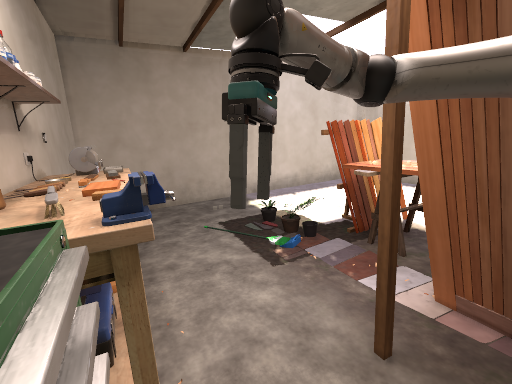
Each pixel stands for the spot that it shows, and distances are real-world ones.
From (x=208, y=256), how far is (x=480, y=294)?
6.581 feet

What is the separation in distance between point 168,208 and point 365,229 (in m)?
3.102

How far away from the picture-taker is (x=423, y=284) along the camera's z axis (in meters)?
1.892

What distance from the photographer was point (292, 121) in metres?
5.486

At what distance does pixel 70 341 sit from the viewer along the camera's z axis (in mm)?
387

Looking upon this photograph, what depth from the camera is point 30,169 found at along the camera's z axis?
72.48 inches

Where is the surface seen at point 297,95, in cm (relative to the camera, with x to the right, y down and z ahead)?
(85.0, -197.5, 544.3)

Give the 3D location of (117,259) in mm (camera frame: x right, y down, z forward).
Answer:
(-382, 186, 734)

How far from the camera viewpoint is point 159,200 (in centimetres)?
81.5

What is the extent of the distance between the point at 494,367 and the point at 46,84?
4.025 meters

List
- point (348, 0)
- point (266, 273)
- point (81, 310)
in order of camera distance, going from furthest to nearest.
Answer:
point (348, 0) > point (266, 273) > point (81, 310)

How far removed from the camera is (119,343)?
3.818 ft

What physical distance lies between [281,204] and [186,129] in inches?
81.17

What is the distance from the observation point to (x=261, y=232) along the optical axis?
3.108 metres

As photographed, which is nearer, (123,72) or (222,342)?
(222,342)

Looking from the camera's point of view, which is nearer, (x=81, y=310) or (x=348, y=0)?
(x=81, y=310)

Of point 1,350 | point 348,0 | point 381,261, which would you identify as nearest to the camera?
point 1,350

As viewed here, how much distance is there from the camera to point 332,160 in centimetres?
613.5

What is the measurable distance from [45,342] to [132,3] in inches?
143.65

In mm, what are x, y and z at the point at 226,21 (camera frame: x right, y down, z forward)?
(-390, -2254, 3515)

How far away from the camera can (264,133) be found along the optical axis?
1.277 feet

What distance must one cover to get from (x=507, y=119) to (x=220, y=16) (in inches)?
132.22
